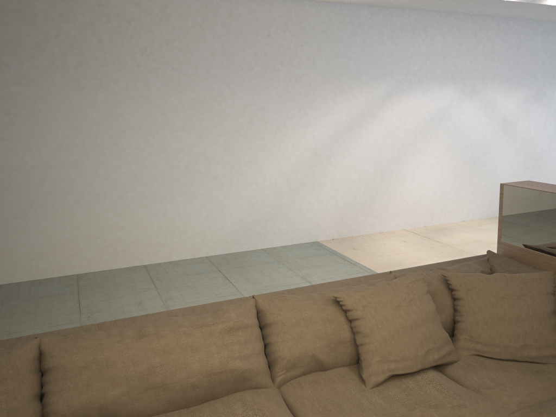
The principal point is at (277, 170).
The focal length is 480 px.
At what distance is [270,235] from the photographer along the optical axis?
4.96 m

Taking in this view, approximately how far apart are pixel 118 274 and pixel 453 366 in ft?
10.2

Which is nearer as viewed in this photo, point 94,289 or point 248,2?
point 94,289

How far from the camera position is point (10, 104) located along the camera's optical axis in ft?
12.8

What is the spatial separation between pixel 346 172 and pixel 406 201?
3.00 ft

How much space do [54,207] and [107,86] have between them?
1.14 m

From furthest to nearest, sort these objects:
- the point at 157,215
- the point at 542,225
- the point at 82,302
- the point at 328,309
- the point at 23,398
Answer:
the point at 157,215 > the point at 82,302 > the point at 542,225 > the point at 328,309 > the point at 23,398

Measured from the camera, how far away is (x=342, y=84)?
510 cm

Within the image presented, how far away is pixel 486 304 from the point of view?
80.6 inches

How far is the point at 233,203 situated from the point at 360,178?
148 cm

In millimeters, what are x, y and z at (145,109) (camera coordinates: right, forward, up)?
(-1190, 4322, 547)

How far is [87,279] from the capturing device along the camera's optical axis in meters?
4.10

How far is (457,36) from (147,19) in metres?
3.56

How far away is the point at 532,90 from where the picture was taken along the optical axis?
20.5 ft

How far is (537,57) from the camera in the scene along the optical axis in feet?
20.4

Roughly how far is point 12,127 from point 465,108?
15.9ft

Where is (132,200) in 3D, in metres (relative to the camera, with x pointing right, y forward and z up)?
(-1.32, 4.37, -0.27)

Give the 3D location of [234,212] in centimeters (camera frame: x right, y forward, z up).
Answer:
(-43, 478, -41)

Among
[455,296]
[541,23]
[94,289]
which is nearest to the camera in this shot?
[455,296]

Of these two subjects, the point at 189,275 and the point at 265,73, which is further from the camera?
the point at 265,73

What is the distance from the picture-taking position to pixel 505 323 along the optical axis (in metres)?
1.99

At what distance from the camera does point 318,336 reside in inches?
74.5

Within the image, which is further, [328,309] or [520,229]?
[520,229]
